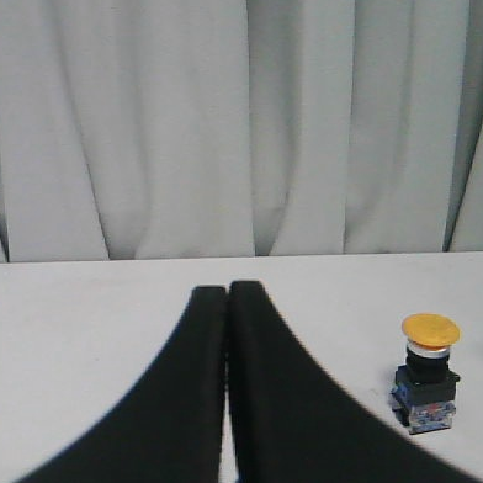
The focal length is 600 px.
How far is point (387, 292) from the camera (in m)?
0.623
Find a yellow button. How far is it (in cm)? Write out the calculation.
Pixel: (431, 330)
Edge pixels: (403, 330), (458, 330)
Size in the image = 458 − 403 = 55 px
Actual size ≈ 3.7 cm
Depth = focal length × actual size ÷ size in the image = 600 × 3.7 ÷ 55 = 40.4 cm
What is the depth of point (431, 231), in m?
0.686
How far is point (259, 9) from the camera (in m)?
0.600
